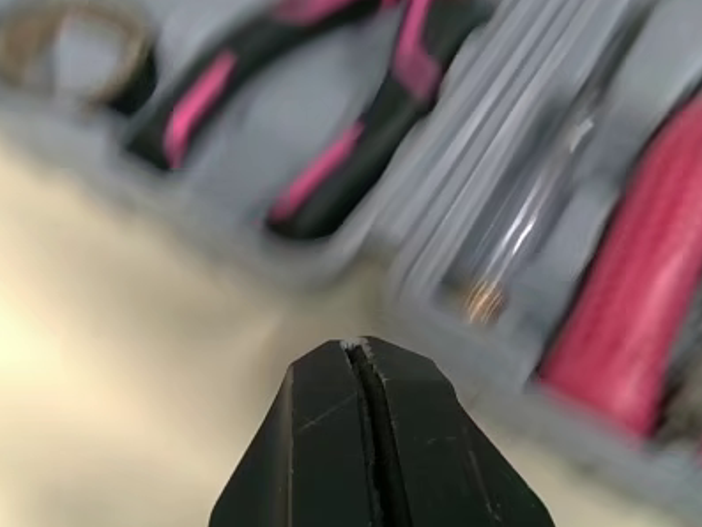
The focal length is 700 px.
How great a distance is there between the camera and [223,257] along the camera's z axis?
153 millimetres

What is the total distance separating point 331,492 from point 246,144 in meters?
0.122

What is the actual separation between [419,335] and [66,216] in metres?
0.088

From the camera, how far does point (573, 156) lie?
0.178 meters

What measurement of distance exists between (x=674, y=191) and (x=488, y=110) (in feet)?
0.152

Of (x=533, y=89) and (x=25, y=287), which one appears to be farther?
(x=533, y=89)

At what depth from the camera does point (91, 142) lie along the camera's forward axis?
0.160 metres

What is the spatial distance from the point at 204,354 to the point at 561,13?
131 mm

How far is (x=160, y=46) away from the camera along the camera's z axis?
184 millimetres

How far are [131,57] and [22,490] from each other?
0.110 meters

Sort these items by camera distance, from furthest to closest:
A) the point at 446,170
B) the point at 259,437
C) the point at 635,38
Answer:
the point at 635,38 > the point at 446,170 > the point at 259,437

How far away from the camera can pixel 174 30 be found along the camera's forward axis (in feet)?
0.616

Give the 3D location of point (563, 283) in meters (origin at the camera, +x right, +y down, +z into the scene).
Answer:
(0.047, 0.005, 0.161)

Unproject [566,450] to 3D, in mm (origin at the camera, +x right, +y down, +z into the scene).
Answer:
(42, 36, 137)

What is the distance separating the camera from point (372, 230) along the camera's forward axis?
0.153 metres

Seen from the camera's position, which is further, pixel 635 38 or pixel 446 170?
pixel 635 38

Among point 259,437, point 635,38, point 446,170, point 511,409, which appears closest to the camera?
point 259,437

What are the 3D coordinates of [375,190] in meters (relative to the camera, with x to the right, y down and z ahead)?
(0.005, -0.016, 0.160)

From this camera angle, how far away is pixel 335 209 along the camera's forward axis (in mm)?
155

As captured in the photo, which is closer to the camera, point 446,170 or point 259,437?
point 259,437

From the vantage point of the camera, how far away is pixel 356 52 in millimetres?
189

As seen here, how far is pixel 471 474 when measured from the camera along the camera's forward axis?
0.066 meters

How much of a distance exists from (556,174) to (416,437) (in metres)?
0.120
